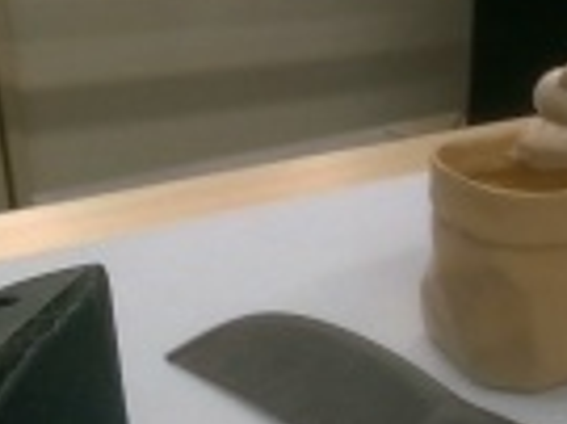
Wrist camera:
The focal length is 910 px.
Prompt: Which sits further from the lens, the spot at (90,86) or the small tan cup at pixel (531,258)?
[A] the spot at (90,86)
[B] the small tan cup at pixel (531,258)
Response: A

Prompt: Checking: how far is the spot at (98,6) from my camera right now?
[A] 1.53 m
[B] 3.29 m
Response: A

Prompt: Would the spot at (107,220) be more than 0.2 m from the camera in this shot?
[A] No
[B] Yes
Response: B

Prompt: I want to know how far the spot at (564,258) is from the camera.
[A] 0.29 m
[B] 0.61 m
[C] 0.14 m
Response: A

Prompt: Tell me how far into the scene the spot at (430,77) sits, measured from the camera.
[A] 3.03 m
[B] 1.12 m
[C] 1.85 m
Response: C

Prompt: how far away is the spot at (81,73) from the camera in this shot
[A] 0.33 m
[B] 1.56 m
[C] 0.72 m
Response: B

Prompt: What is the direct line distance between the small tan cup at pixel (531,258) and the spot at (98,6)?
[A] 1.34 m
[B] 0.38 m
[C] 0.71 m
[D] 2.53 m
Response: A

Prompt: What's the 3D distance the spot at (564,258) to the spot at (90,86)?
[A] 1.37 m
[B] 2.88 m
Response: A

